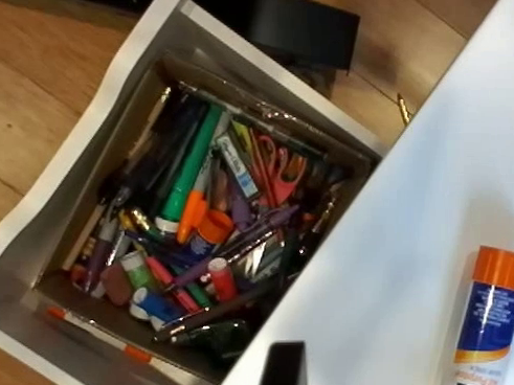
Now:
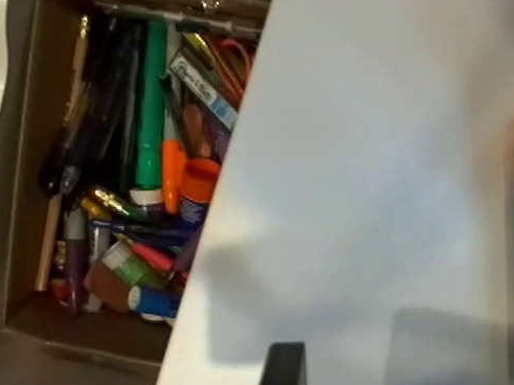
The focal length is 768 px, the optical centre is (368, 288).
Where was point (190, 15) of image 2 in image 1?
[245, 112]
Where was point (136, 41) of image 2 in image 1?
[199, 115]
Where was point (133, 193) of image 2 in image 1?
[158, 219]
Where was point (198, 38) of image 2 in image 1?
[243, 127]
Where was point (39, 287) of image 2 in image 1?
[65, 267]
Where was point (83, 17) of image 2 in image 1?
[167, 88]
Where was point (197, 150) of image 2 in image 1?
[217, 204]
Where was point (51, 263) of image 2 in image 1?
[80, 252]
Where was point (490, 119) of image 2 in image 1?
[462, 251]
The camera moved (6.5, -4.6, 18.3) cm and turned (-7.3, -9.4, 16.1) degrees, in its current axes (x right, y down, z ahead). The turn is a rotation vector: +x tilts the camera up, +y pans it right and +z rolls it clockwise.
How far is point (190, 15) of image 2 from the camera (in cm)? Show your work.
In image 1: (245, 112)
Lens distortion: small
Corrected for the turn = (245, 112) rotated by (7.3, 9.4, -16.1) degrees = (310, 35)
Parallax in x = 310 - 190 = 120 px
Pixels from centre = 310 - 368 = -58 px
Depth = (focal length * move right - pixels from centre * move ahead) / parallax = (768 * 6.5 - (-58) * 18.3) / 120 = (4992 - (-1061.4)) / 120 = 6053.4 / 120 = 50.4 cm
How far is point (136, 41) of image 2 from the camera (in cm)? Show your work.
In image 1: (199, 115)
Lens distortion: small
Corrected for the turn = (199, 115) rotated by (7.3, 9.4, -16.1) degrees = (268, 53)
Parallax in x = 268 - 136 = 132 px
Pixels from centre = 268 - 368 = -100 px
Depth = (focal length * move right - pixels from centre * move ahead) / parallax = (768 * 6.5 - (-100) * 18.3) / 132 = (4992 - (-1830)) / 132 = 6822 / 132 = 51.7 cm
